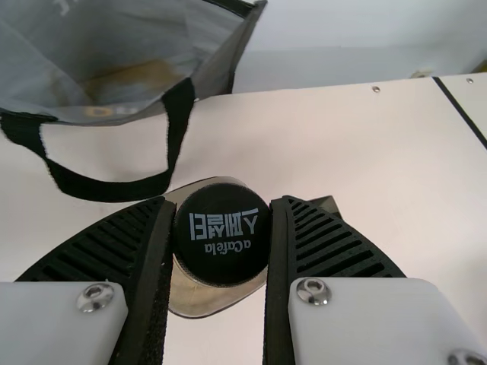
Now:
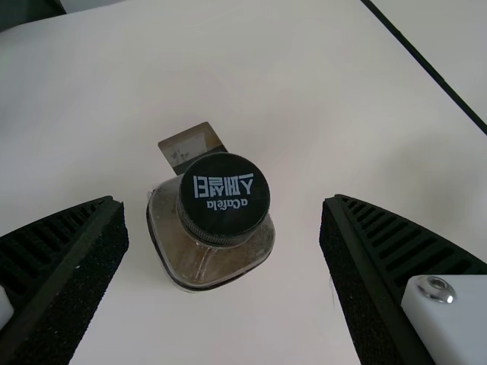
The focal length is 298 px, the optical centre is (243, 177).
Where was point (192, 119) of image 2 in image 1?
[320, 191]
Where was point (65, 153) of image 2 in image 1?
hidden
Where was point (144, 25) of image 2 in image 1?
[292, 110]
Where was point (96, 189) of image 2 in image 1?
hidden
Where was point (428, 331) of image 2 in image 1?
on the gripper
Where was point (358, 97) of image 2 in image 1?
[452, 201]
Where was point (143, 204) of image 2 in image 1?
hidden
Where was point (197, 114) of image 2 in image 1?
[324, 188]
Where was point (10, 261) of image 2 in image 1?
on the gripper
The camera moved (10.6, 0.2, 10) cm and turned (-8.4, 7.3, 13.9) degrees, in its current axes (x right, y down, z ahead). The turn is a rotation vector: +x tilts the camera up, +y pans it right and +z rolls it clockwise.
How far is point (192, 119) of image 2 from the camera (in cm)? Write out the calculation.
Same point in image 1: (320, 191)
Lens distortion: small
With the camera's turn undone = (320, 191) rotated by (8.4, -7.3, -13.9) degrees = (277, 134)
Parallax in x = 277 − 192 = 85 px
Pixels from centre = 277 − 243 = 34 px
Depth = (focal length × move right − pixels from centre × move ahead) / parallax = (298 × 10.6 − 34 × 10) / 85 = (3158.8 − 340) / 85 = 2818.8 / 85 = 33.2 cm
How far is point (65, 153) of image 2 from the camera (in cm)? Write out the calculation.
Same point in image 1: hidden, so can't triangulate
Depth by eye ≈ 28.5 cm
